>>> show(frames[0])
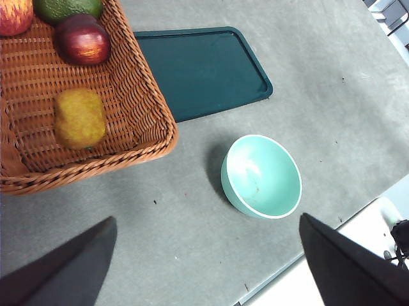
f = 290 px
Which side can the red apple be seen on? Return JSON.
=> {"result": "left"}
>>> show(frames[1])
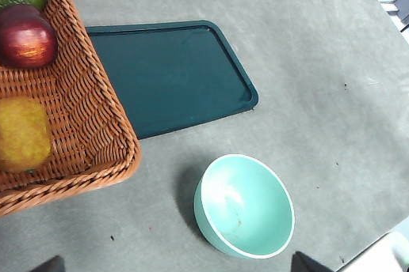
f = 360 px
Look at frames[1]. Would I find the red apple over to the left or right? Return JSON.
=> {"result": "left"}
